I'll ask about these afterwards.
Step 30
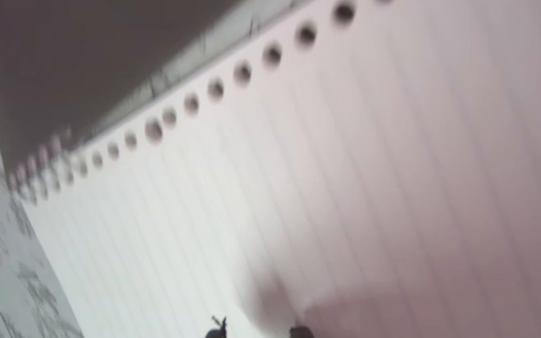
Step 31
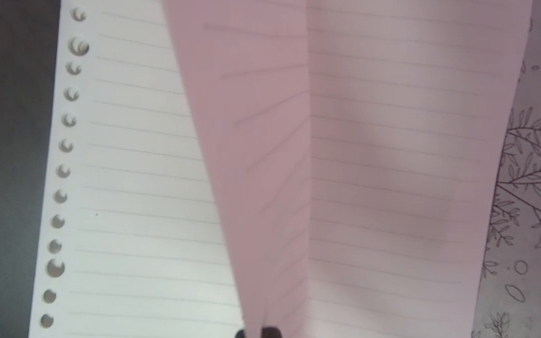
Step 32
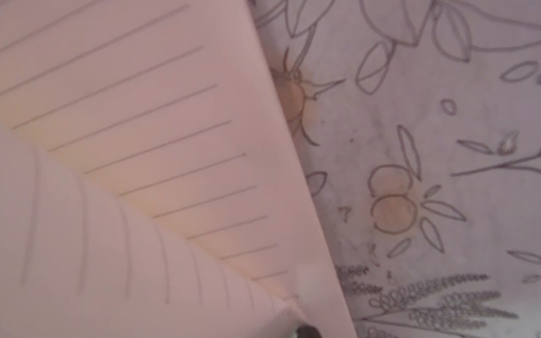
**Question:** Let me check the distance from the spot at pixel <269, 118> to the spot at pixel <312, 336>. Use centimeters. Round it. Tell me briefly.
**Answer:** Just about 5 cm.

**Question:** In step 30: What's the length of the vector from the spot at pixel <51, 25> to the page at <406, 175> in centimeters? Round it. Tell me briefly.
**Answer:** Just about 13 cm.

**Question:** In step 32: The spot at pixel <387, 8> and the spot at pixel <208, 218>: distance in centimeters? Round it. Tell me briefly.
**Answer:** About 6 cm, straight-line.

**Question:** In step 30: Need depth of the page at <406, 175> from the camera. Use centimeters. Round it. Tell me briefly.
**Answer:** Approximately 8 cm.

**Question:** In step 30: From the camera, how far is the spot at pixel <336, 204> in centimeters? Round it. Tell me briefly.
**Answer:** Around 9 cm.

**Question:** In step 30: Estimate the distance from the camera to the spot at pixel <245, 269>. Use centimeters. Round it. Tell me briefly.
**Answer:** Close to 10 cm.

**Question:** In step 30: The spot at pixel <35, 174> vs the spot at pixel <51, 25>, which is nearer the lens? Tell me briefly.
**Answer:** I'd say the spot at pixel <51, 25>.

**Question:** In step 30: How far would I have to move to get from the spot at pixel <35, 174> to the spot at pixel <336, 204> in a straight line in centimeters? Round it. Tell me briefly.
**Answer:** Estimated: 13 cm.

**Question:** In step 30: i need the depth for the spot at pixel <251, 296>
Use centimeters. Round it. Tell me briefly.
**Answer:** It's 10 cm away.

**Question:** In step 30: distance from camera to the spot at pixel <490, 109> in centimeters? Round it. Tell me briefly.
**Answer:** 7 cm from the camera.

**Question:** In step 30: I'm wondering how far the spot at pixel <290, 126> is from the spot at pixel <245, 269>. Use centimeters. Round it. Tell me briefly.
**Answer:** About 4 cm.

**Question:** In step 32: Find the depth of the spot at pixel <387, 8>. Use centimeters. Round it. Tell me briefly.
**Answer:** It's about 7 cm away.

